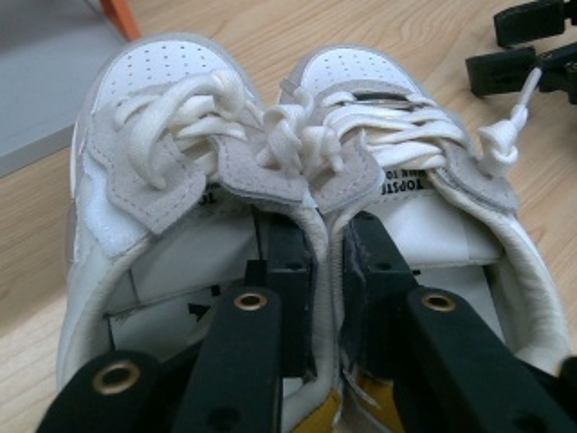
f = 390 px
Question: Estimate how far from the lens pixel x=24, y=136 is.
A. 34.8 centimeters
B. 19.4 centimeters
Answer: B.

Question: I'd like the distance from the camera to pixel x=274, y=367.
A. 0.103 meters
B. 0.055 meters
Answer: B.

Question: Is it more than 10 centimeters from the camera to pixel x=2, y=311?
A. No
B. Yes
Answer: B.

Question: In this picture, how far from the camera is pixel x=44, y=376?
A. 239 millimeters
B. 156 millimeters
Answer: B.

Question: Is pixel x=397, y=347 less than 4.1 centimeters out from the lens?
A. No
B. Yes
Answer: A.

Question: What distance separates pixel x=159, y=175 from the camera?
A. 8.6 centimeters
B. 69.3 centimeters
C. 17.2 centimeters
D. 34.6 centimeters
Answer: A.

